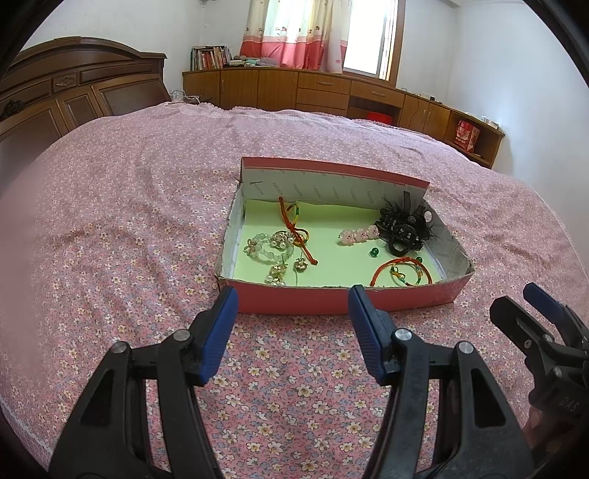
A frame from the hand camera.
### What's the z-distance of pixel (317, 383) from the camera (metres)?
0.156 metres

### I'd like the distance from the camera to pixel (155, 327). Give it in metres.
0.169 metres

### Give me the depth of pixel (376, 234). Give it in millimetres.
295 millimetres

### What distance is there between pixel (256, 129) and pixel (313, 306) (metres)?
0.527 metres

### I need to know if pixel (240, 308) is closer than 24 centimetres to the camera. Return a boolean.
True

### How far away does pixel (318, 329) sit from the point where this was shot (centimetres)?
19.2 centimetres

